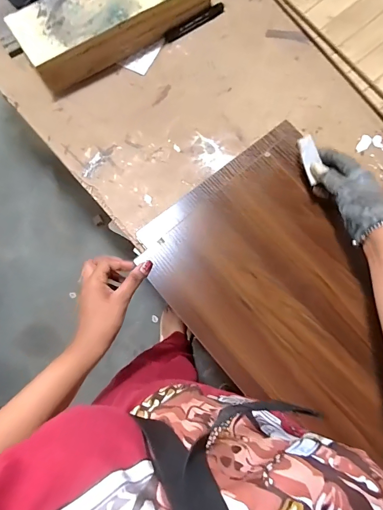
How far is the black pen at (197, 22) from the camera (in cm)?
63.7
